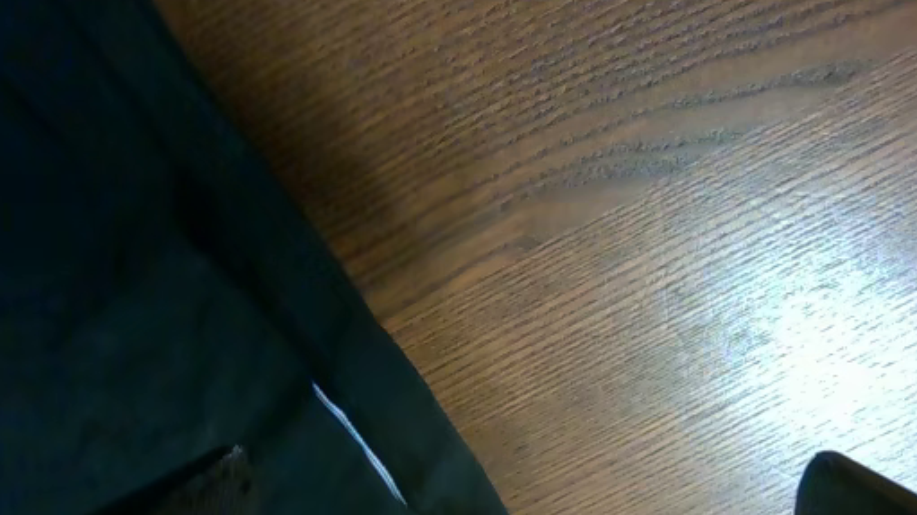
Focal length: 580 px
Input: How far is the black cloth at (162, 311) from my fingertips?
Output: The gap from the gripper tips to the black cloth at (162, 311) is around 116 mm.
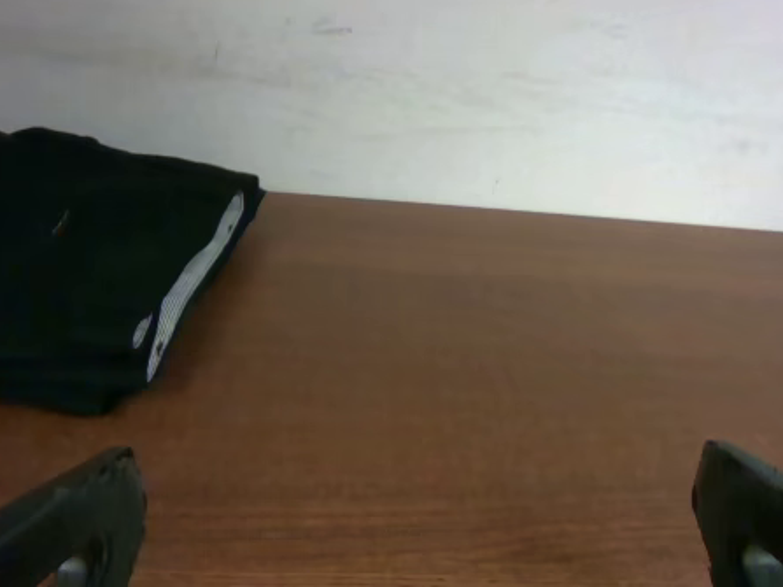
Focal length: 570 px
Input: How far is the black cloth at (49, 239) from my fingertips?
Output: The gap from the gripper tips to the black cloth at (49, 239) is around 402 mm.
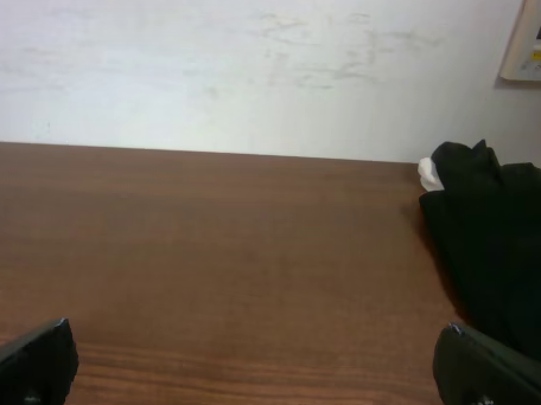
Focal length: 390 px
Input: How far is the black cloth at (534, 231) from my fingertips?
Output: The gap from the gripper tips to the black cloth at (534, 231) is around 443 mm.
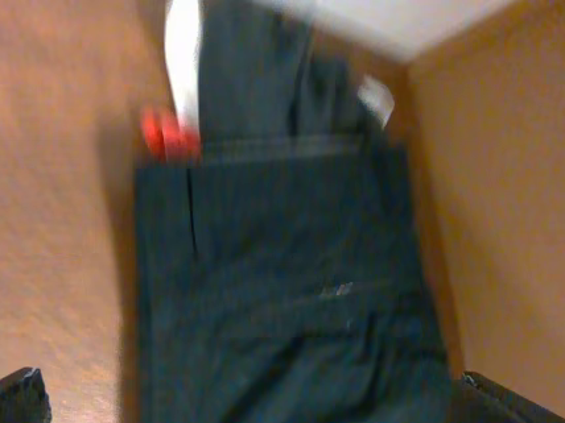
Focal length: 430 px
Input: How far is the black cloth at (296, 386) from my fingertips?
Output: The gap from the gripper tips to the black cloth at (296, 386) is around 225 mm.
